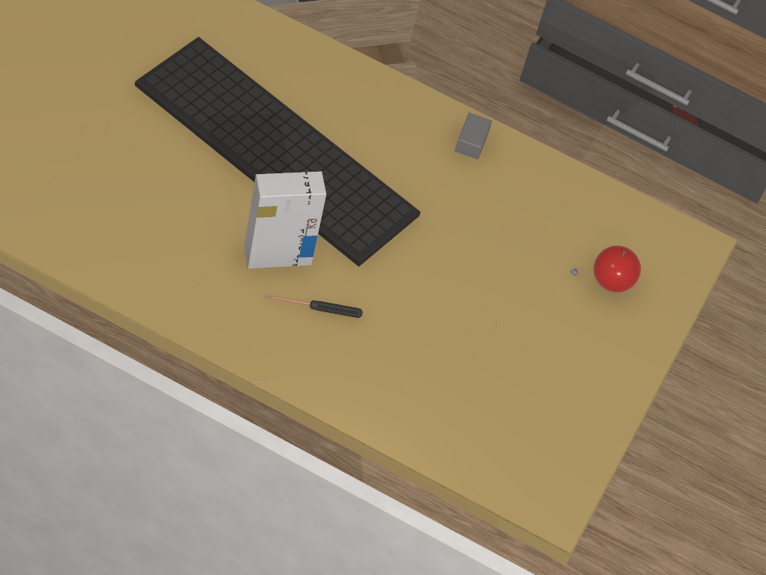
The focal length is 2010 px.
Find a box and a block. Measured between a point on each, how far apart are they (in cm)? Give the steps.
Box: at (284, 219), depth ~ 264.7 cm
Block: at (473, 136), depth ~ 288.7 cm
Offset in the image plane ~ 29.0 cm
Depth offset = 288.7 - 264.7 = 24.0 cm
Total distance = sqrt(offset in the image plane**2 + depth offset**2) = sqrt(29.0**2 + 24.0**2) = 37.6 cm
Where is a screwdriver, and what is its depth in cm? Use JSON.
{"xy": [327, 307], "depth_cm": 269.4}
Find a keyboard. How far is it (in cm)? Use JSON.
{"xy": [276, 145], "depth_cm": 283.6}
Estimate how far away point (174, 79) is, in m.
2.878
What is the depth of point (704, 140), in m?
4.015
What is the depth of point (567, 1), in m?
4.136
